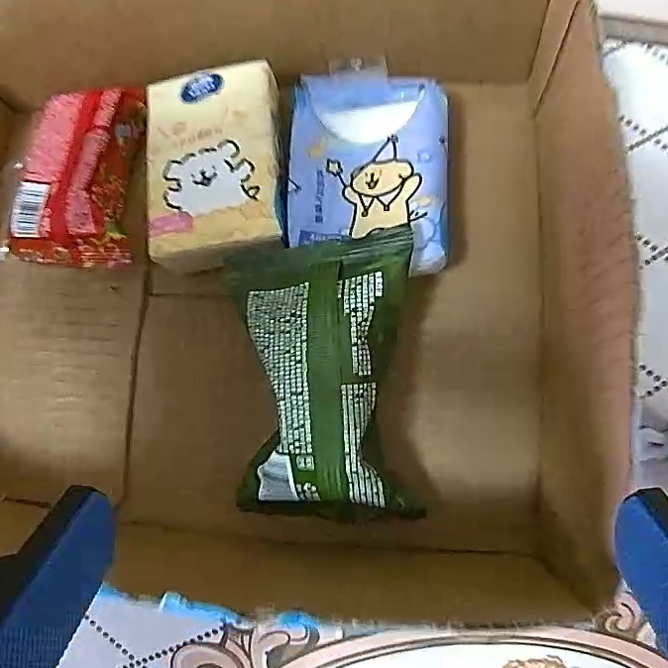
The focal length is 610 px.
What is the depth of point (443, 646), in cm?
27.4
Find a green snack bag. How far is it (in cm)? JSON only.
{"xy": [323, 381], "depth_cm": 23.8}
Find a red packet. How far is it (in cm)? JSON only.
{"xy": [71, 188], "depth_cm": 29.0}
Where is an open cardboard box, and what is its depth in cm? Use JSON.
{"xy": [587, 261], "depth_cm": 22.0}
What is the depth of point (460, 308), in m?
0.293
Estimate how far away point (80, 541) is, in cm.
9.5
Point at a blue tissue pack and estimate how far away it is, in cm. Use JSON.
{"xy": [372, 168], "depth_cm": 27.9}
